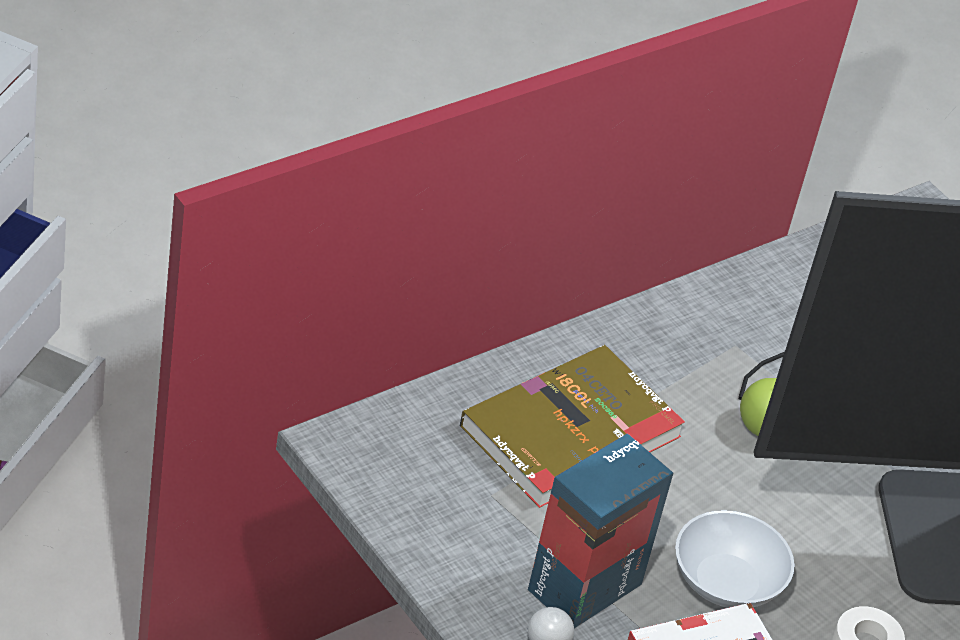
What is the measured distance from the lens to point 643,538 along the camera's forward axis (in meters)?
2.416

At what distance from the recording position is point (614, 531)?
92.86 inches

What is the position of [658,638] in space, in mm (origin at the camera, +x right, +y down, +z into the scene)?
(160, 286, 2332)

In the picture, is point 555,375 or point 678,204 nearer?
point 555,375

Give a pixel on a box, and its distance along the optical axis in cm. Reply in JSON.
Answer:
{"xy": [599, 529], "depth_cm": 233.2}

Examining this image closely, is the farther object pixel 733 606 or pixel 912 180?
pixel 912 180

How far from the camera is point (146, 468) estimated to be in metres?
3.401

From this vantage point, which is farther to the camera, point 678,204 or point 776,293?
point 678,204

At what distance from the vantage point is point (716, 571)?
8.209 feet

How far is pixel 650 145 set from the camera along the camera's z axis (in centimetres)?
295.6

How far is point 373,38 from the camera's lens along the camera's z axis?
4.124 metres

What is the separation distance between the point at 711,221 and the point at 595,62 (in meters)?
0.394

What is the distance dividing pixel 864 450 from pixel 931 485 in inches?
6.82

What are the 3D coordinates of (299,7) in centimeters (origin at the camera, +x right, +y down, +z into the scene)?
(-28.8, -49.9, 415.4)

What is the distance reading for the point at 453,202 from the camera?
9.213 feet

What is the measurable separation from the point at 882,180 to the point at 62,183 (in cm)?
126.2

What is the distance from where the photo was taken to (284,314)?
9.065 feet

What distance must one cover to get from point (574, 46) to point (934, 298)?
1.908m
